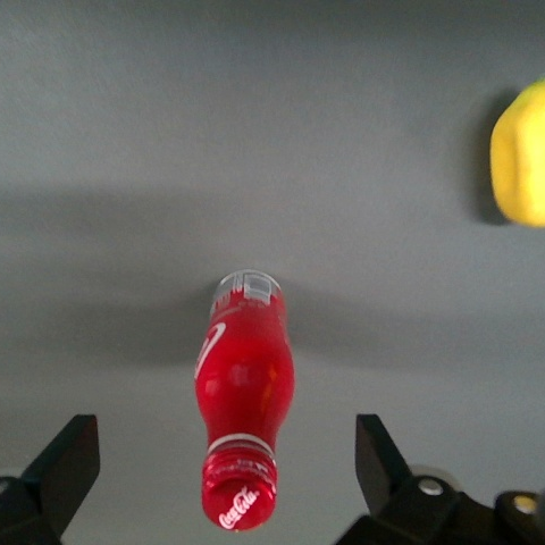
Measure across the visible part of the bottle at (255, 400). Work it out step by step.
Real size ≈ 4.4 cm
Opposite edges: (196, 400), (292, 400)
Apparent size = 292 − 196 = 96 px
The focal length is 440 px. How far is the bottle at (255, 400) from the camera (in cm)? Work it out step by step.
Depth = focal length × real size / apparent size = 440 × 4.4 / 96 = 20.2 cm
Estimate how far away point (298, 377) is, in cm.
34.3
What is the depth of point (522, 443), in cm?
36.1
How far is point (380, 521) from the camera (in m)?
0.077
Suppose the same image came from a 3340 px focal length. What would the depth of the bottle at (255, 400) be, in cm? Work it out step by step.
Depth = focal length × real size / apparent size = 3340 × 4.4 / 96 = 153.1 cm
